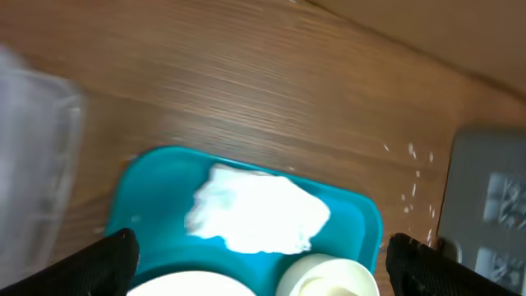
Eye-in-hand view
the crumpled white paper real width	8.8 cm.
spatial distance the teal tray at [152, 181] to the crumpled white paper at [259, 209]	10.9 cm.
